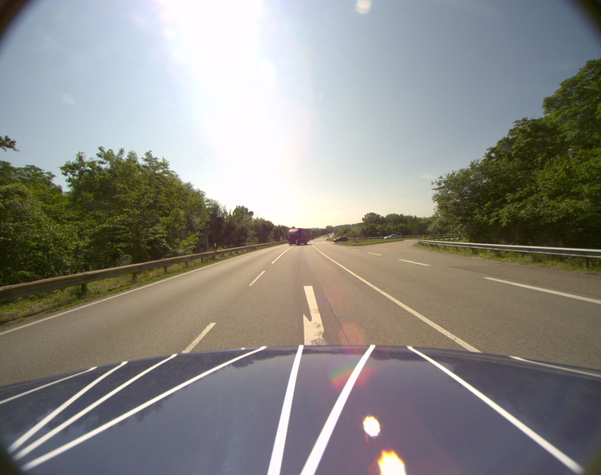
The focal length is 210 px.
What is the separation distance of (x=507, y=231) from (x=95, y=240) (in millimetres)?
34542

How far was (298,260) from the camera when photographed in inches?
594

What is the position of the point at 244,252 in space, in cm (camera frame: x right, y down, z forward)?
(-651, 142, 2412)

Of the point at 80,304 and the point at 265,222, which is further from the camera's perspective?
the point at 265,222

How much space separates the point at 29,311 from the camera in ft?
17.4

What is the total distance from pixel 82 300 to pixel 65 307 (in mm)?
675

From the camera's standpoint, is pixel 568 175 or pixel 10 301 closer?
pixel 10 301

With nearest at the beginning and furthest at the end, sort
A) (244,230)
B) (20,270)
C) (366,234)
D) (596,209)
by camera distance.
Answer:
(20,270)
(596,209)
(244,230)
(366,234)

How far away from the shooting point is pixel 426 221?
246ft

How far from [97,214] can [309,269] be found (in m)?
22.1

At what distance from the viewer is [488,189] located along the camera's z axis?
19892 mm

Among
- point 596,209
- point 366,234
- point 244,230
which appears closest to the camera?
point 596,209

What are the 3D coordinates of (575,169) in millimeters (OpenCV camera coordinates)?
(21266, -5485, 16414)

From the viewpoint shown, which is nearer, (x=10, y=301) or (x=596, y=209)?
(x=10, y=301)

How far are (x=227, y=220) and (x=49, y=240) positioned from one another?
2252cm

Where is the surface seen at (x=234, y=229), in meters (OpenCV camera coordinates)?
(-10.28, -1.54, 32.09)

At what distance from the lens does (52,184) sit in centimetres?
3061

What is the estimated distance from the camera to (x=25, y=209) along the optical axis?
9.83 m

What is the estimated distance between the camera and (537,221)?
16.6 metres

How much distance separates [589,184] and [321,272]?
21.6 meters

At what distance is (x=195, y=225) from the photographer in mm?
27981

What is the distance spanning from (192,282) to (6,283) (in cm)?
874

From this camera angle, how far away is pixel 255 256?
19.1m
